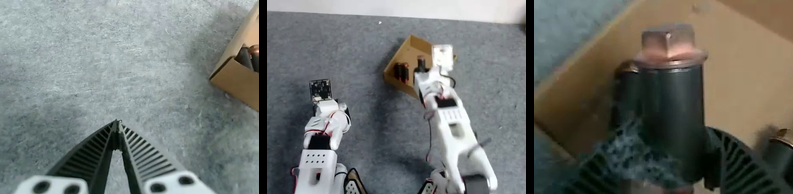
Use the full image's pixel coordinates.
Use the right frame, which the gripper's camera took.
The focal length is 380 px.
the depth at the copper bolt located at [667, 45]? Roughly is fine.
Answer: 10 centimeters
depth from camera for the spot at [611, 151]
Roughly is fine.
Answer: 11 centimeters
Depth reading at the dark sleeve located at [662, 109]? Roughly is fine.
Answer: 11 centimeters
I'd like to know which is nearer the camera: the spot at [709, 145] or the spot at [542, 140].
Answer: The spot at [709, 145]
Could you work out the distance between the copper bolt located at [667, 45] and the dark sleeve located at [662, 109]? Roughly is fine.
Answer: 2 centimeters
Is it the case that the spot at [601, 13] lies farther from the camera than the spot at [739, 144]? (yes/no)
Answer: Yes
